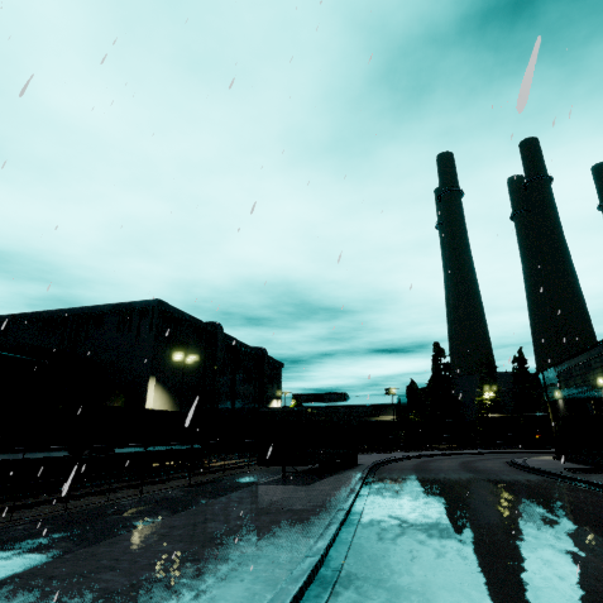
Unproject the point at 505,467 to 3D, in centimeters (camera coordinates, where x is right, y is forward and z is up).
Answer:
(1652, 3280, -1360)

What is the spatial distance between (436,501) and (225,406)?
42.7 meters

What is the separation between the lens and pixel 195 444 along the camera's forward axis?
32558 millimetres

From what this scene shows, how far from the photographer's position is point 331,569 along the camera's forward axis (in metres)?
8.18

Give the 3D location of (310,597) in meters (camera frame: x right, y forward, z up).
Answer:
(0.15, 6.80, -4.97)

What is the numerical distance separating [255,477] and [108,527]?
15633mm

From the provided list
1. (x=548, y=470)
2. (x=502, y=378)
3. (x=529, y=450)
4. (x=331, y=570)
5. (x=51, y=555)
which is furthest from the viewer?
(x=502, y=378)

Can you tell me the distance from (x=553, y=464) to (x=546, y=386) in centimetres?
895

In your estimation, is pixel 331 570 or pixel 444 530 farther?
pixel 444 530

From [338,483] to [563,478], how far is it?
13.7m

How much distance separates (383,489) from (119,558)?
1482cm

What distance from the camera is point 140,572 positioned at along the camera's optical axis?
756cm

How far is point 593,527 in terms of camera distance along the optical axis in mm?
11763

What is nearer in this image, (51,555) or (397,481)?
(51,555)

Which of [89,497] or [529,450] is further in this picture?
[529,450]

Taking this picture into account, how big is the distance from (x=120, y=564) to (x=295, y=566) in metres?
3.44

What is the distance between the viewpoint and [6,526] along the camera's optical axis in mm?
12331

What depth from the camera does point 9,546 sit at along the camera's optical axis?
1032cm

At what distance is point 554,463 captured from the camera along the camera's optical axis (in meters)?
32.5

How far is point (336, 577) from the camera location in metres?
7.78

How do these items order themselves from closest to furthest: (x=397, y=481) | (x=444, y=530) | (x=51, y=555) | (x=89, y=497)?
(x=51, y=555) → (x=444, y=530) → (x=89, y=497) → (x=397, y=481)

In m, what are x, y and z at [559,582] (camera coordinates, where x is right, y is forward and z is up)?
(4.80, 7.54, -5.25)

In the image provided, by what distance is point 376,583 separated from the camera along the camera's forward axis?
760 cm
